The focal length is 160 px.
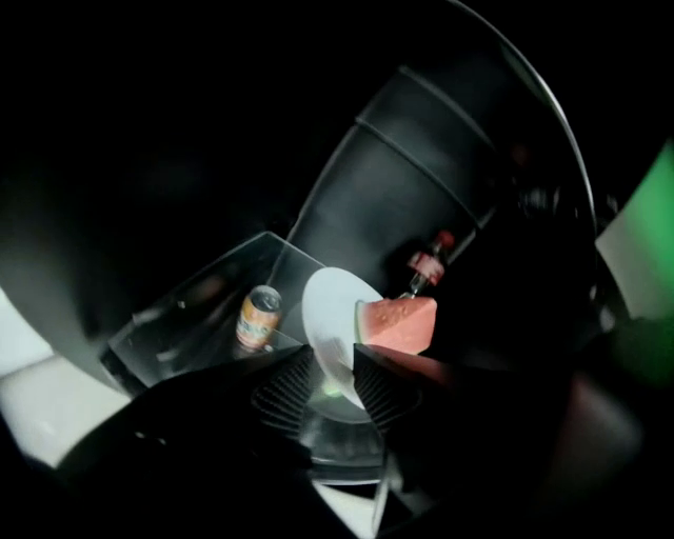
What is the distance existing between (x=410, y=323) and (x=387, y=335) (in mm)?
23

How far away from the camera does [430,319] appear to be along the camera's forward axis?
12.8 centimetres

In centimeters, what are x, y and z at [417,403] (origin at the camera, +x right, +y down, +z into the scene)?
(3.0, 5.2, 4.6)

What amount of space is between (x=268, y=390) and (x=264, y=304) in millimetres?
197

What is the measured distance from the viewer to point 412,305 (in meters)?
0.13

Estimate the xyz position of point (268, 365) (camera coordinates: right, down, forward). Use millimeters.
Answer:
(-33, 45, 64)

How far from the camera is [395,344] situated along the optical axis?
0.446 ft

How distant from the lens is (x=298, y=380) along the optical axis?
81 mm

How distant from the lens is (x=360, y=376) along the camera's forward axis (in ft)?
0.30

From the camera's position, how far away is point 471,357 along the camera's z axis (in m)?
0.16

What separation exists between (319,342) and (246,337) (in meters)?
0.20

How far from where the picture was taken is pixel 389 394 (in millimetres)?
63

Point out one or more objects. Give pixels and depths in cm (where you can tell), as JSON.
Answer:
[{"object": "orange drink can", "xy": [255, 319], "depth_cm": 22.6}, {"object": "red watermelon wedge", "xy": [398, 324], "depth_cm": 12.5}, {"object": "red-capped bottle", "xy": [425, 268], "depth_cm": 23.0}, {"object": "glass shelf", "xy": [201, 304]}, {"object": "white plate", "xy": [332, 304]}]

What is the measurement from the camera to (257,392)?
5.0 cm
